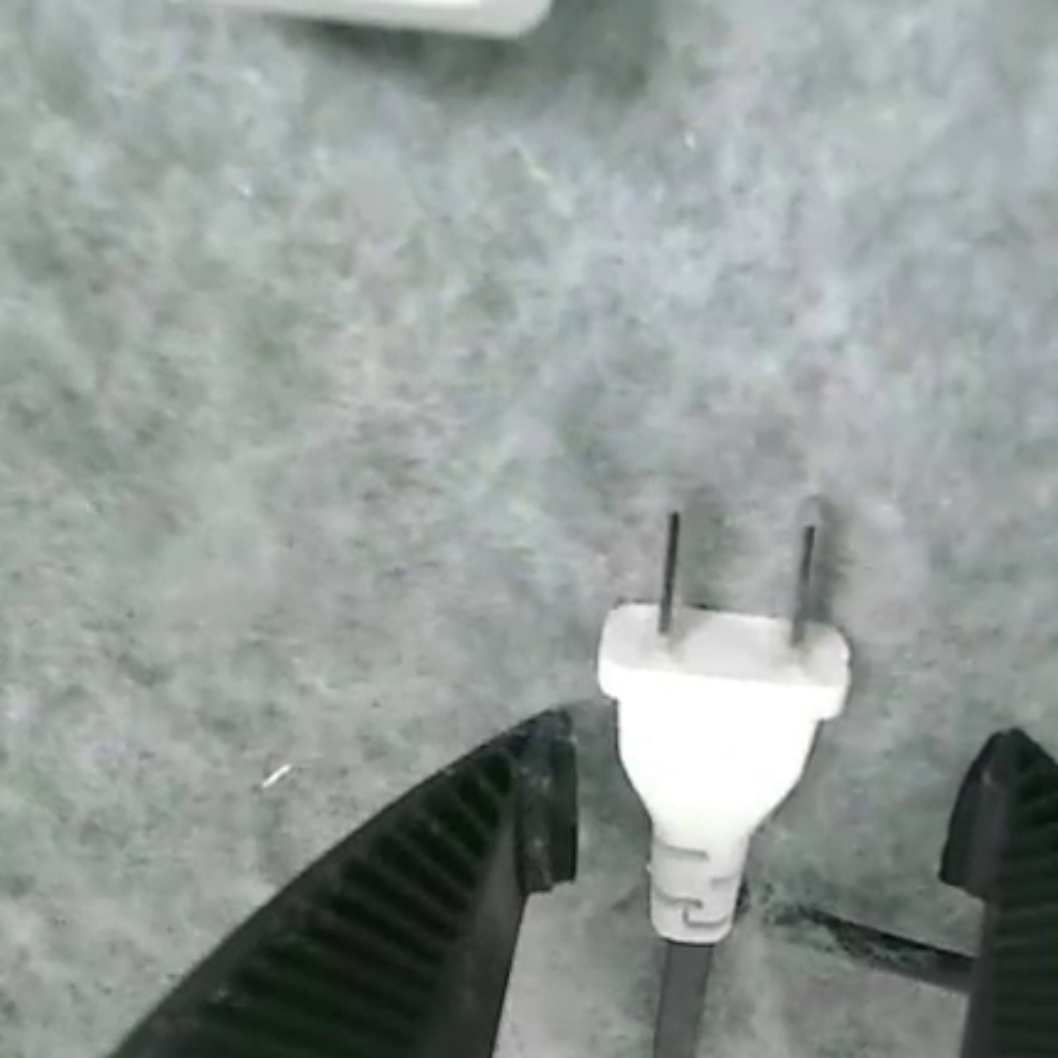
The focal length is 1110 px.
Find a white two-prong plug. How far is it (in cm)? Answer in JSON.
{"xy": [722, 695], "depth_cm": 11.2}
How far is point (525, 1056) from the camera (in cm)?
14.9
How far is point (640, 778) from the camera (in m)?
0.117
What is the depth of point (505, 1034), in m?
0.147
